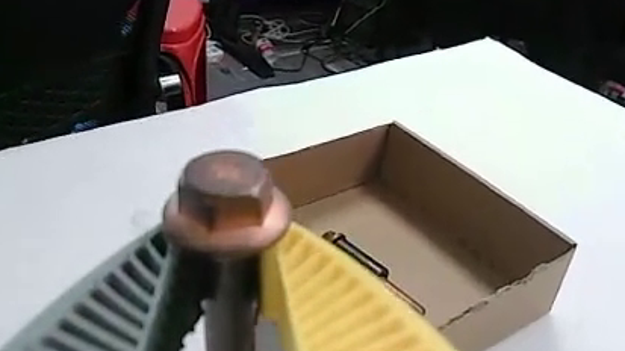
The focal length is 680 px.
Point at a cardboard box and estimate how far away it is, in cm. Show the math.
Pixel: (469, 256)
Edges: (325, 144), (539, 315)
Span in the image = √((539 - 325)² + (315 - 144)²) = 274 px
Real span ≈ 16.2 cm
Depth = focal length × real span / span in the image = 680 × 16.2 / 274 = 40.2 cm
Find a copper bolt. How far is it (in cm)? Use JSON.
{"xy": [227, 212], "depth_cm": 11.0}
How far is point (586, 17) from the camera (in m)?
1.577
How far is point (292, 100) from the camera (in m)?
0.606
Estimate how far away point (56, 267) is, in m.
0.403
